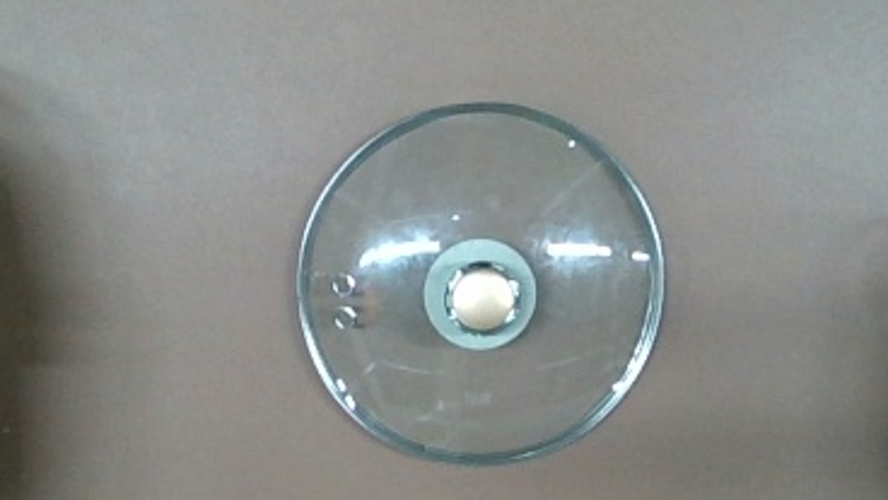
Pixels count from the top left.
Input: Give your best guess for how wide the lid @ (481, 276) is. Reply in plain English.
Output: I'd put it at 24 centimeters.
Input: Say the depth of the lid @ (481, 276). Reply in plain English.
Output: The camera is 57 centimeters from the lid @ (481, 276).
